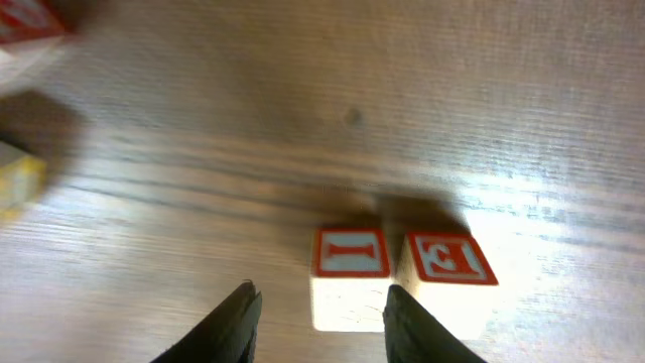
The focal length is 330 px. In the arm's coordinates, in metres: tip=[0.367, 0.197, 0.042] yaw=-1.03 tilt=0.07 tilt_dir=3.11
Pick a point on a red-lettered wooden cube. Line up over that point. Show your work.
Red-lettered wooden cube: at (350, 262)
Where the gripper would land: (324, 206)
Gap right in the image ~ 0.011 m
Gap up in the image ~ -0.011 m
Image right, in the arm's axes = (cos(yaw), sin(yaw)) = (cos(-1.03), sin(-1.03)) = (0.515, -0.857)
Image up, in the arm's axes = (-sin(yaw), cos(yaw)) = (0.857, 0.515)
Move = gap right * image right + gap up * image up = 0.011 * (0.515, -0.857) + (-0.011) * (0.857, 0.515) = (-0.004, -0.015) m
New position = tip + move = (0.367, 0.197) + (-0.004, -0.015) = (0.363, 0.182) m
Distance to move = sqrt((-0.004)**2 + (-0.015)**2) = 0.016 m
Lined up before the move (within 0.02 m)? 0.016 < 0.02, so yes
